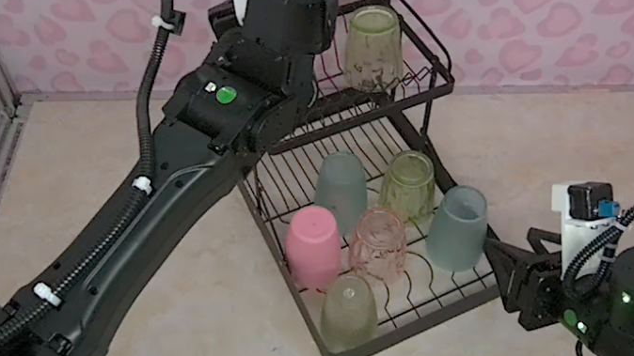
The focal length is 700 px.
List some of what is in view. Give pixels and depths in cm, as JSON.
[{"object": "yellow-green clear cup", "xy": [405, 185], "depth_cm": 96.8}, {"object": "yellow-green cup front", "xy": [349, 303], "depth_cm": 85.3}, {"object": "clear pink plastic cup", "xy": [376, 239], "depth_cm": 97.0}, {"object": "opaque pink cup", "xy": [311, 235], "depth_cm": 89.5}, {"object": "yellow-green cup", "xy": [373, 33], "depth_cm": 91.2}, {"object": "black wire dish rack", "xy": [380, 238], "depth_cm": 96.7}]
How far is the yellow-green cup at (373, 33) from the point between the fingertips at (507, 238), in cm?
32.0
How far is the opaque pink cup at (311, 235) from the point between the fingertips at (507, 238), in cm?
25.3
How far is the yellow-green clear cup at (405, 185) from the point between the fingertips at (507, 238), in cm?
23.5
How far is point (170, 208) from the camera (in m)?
0.498
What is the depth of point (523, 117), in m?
1.201
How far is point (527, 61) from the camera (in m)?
1.221
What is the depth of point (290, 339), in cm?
93.8
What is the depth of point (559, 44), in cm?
119.5
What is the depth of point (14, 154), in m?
1.177
